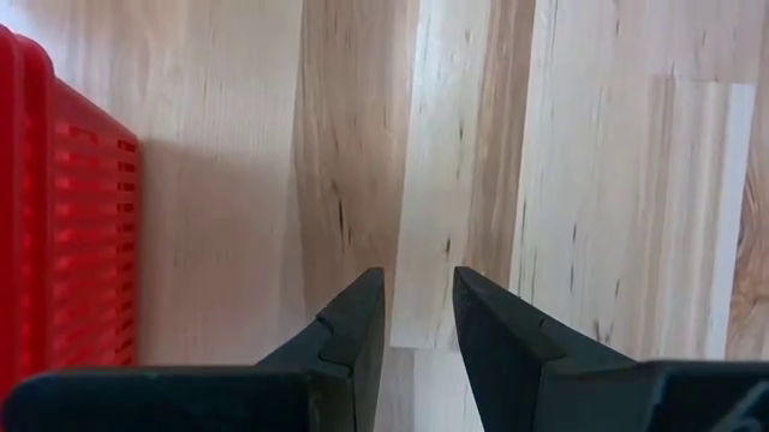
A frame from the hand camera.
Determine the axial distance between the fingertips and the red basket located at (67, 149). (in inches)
0.2 inches
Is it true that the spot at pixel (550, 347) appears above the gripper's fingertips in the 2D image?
no
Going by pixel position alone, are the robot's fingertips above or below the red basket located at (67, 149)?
below
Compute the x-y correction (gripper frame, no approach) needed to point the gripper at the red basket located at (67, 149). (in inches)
left: 3.7 inches; up: 1.5 inches
